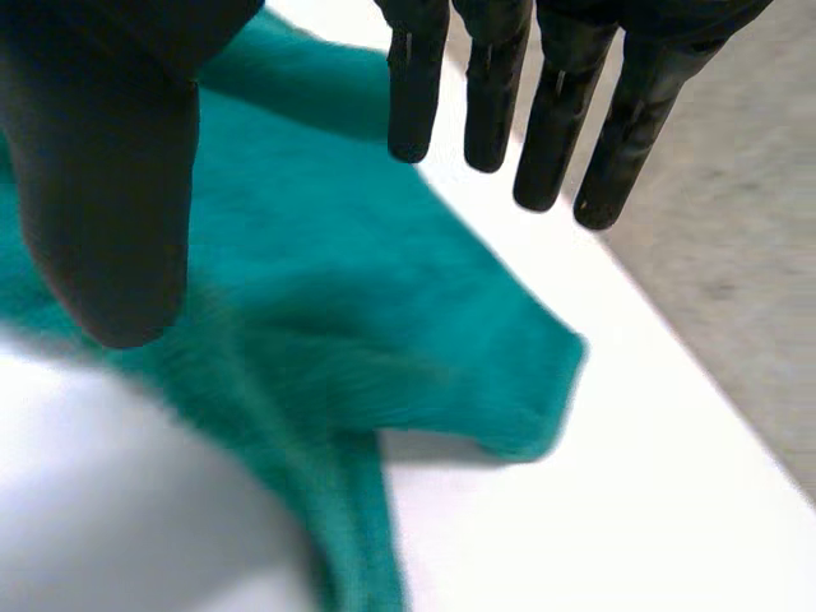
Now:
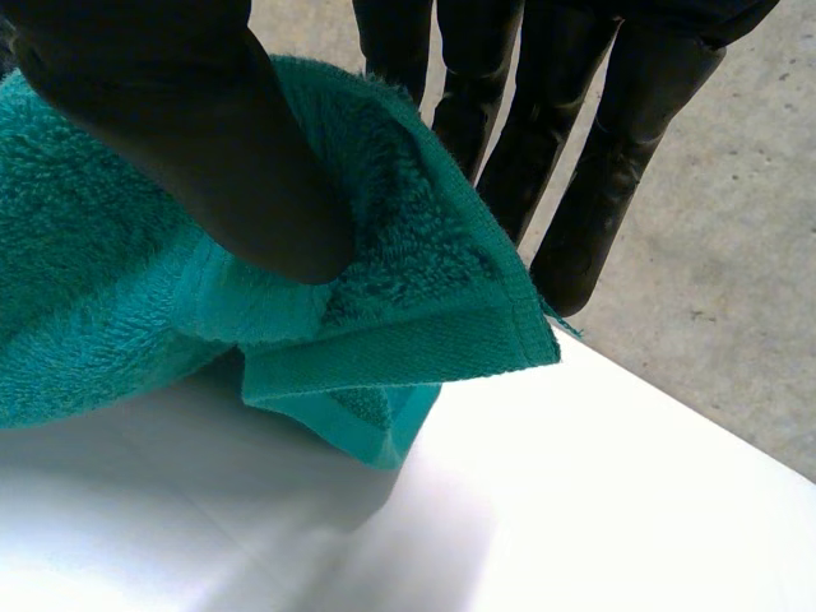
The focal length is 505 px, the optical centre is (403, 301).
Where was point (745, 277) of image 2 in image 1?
out of view
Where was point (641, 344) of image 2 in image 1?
[798, 429]
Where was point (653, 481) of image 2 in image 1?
[764, 583]
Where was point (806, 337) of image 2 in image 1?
out of view
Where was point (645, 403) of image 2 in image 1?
[777, 493]
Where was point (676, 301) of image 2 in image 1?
out of view
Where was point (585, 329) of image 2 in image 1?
[737, 386]
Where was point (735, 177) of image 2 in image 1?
out of view
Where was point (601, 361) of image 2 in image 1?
[742, 426]
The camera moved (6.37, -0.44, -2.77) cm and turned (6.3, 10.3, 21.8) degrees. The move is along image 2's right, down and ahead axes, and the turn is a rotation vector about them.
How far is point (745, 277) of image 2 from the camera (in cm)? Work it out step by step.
Match in image 1: out of view, so can't triangulate
Depth ~ 58.6 cm
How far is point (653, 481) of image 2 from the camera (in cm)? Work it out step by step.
Match in image 1: (764, 583)
Lens distortion: small
Without the rotation = (764, 583) rotated by (-6.3, -10.3, -21.8) degrees = (736, 488)
Shift in x = 736 - 653 = 83 px
Pixels from centre = 736 - 403 = 333 px
Depth = (focal length * move right - pixels from centre * move ahead) / shift = (505 * 6.37 - 333 * (-2.77)) / 83 = (3216.85 - (-922.41)) / 83 = 4139.26 / 83 = 49.9 cm
